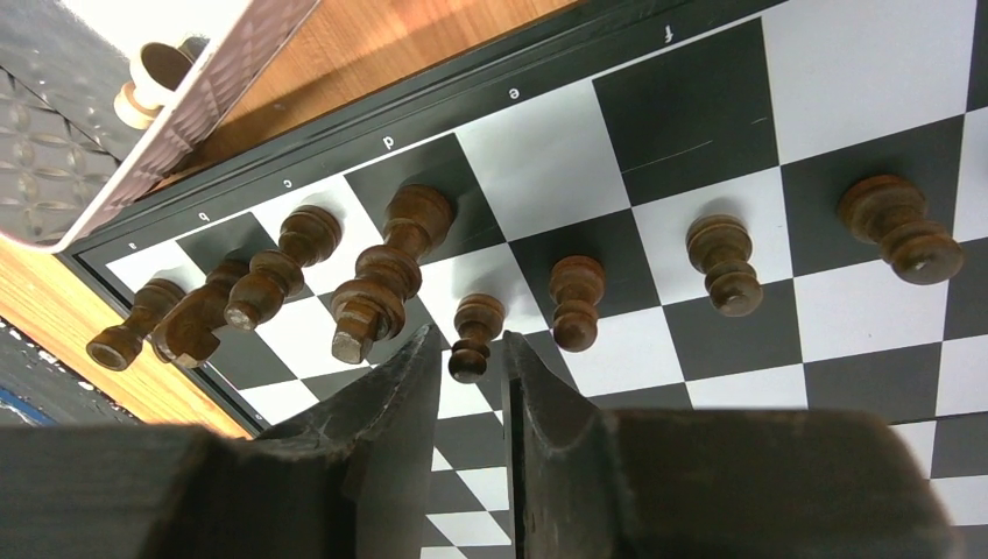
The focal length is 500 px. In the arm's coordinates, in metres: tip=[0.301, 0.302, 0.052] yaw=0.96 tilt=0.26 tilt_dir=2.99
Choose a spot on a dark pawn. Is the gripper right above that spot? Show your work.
Dark pawn: pixel (477, 312)
Spot straight below the gripper: (469, 337)
Offset right in the picture ~ 0.002 m
Offset up in the picture ~ 0.005 m
Picture right, in the arm's axes = (cos(yaw), sin(yaw)) = (cos(0.96), sin(0.96)) = (0.574, 0.819)
Picture up, in the arm's axes = (-sin(yaw), cos(yaw)) = (-0.819, 0.574)
Move = offset right * picture right + offset up * picture up = 0.002 * (0.574, 0.819) + 0.005 * (-0.819, 0.574) = (-0.003, 0.005) m
New position = tip + move = (0.301, 0.302) + (-0.003, 0.005) = (0.298, 0.307) m
Length of the move = sqrt((-0.003)**2 + 0.005**2) = 0.006 m
Lined up (within 0.02 m)? 0.006 < 0.02, so yes
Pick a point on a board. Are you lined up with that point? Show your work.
Board: pixel (862, 70)
Spot straight below the gripper: (469, 337)
Offset right in the picture ~ 0.084 m
Offset up in the picture ~ 0.075 m
Picture right, in the arm's axes = (cos(yaw), sin(yaw)) = (cos(0.96), sin(0.96)) = (0.574, 0.819)
Picture up, in the arm's axes = (-sin(yaw), cos(yaw)) = (-0.819, 0.574)
Move = offset right * picture right + offset up * picture up = 0.084 * (0.574, 0.819) + 0.075 * (-0.819, 0.574) = (-0.013, 0.112) m
New position = tip + move = (0.301, 0.302) + (-0.013, 0.112) = (0.288, 0.414) m
Length of the move = sqrt((-0.013)**2 + 0.112**2) = 0.113 m
Lined up (within 0.02 m)? 0.113 >= 0.02, so no
